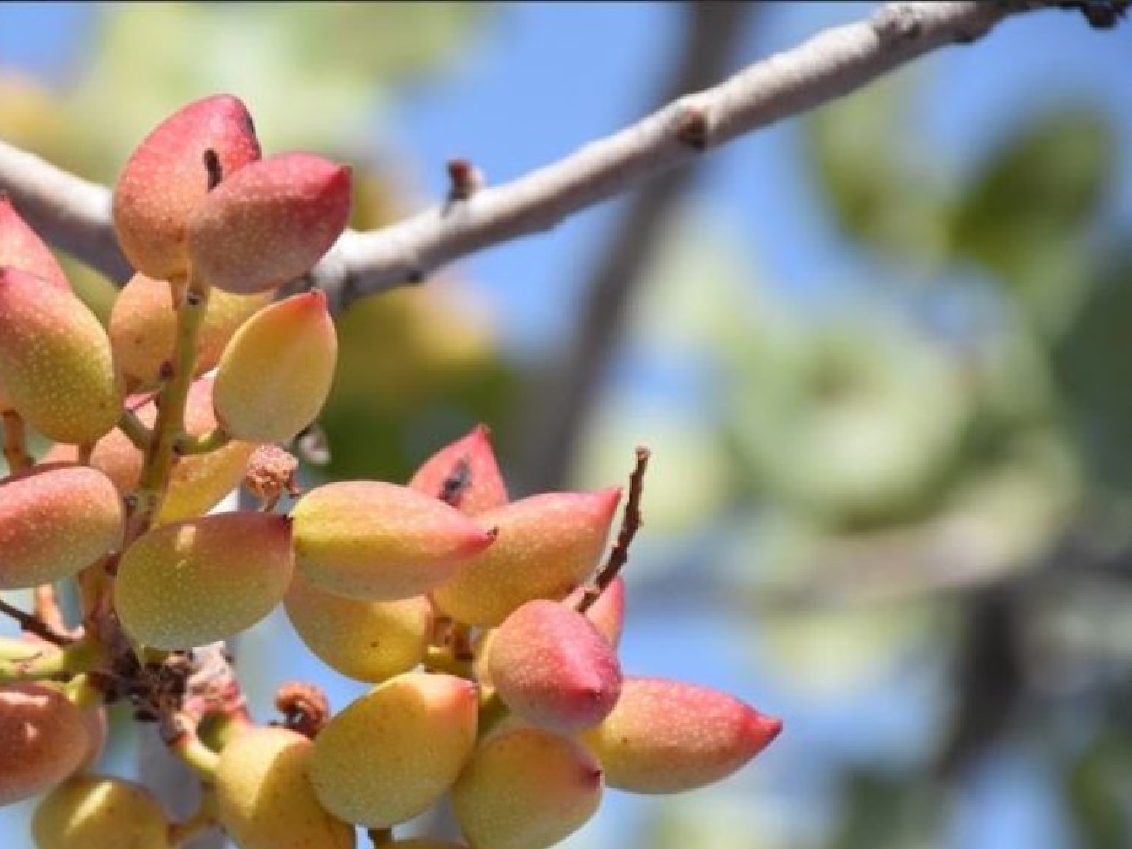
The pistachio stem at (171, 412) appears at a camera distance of 35 cm.
